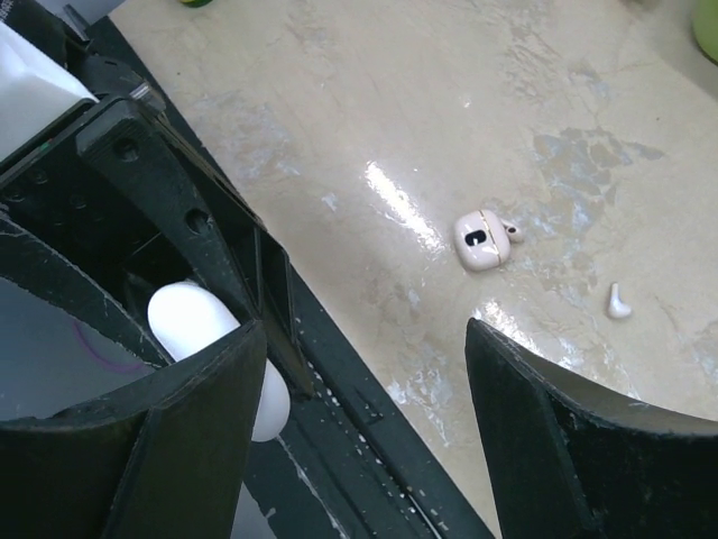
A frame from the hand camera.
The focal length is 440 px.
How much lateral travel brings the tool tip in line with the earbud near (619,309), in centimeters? Around 21 centimeters right.
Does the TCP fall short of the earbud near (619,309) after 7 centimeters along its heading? yes
